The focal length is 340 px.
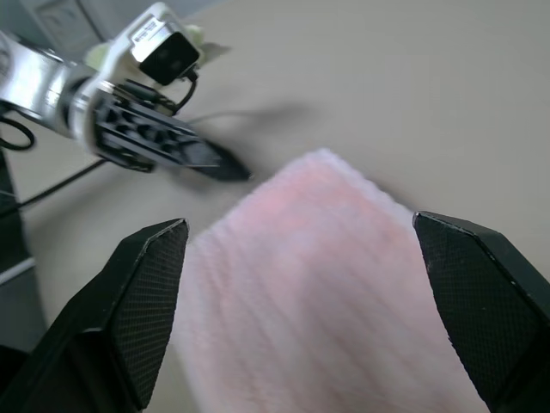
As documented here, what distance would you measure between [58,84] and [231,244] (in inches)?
6.70

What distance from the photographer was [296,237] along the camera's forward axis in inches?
8.07

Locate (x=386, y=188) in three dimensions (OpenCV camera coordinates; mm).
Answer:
(73, -11, 219)

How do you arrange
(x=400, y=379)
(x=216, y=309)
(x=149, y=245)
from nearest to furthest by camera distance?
(x=149, y=245), (x=400, y=379), (x=216, y=309)

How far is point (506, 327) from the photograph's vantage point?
0.206ft

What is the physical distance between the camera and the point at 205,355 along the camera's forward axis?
17.9 cm

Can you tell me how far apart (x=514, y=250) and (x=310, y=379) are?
0.369 feet

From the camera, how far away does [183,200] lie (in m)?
0.272

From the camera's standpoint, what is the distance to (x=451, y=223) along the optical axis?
0.084 meters

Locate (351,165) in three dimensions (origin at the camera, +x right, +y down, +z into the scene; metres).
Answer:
(0.057, -0.028, 0.242)

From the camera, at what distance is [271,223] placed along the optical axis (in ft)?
0.719

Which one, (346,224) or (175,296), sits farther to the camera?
(346,224)

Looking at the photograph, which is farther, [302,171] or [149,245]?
[302,171]

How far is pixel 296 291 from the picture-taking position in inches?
7.15

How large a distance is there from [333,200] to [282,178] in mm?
45

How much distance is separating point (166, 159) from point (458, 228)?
189 millimetres

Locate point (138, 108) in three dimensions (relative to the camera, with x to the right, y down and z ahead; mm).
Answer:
(-89, -63, 223)

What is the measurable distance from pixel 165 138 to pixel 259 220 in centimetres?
8.2

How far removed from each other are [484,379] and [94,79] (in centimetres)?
27.7

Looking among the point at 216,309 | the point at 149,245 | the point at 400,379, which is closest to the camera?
the point at 149,245

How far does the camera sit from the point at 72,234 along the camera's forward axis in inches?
11.62

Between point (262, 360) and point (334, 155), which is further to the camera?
point (334, 155)

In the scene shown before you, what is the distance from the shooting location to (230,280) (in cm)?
20.4
